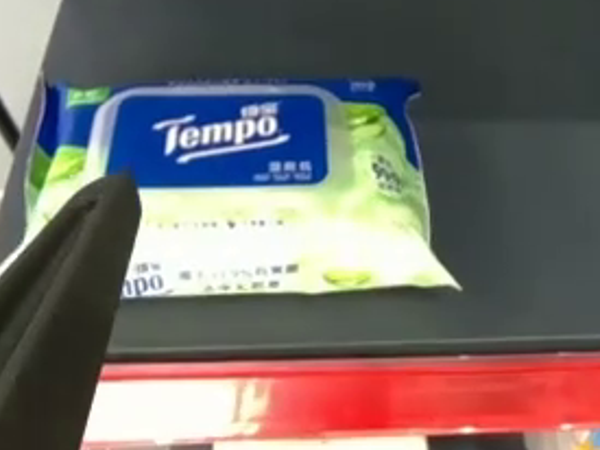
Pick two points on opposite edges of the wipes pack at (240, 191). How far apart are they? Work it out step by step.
Actual span ≈ 9.9 cm
Endpoints: (238, 84), (242, 292)
Span in the image = √((242 − 238)² + (292 − 84)²) = 208 px
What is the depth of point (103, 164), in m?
0.31
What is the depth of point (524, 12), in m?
0.46
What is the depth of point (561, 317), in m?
0.33
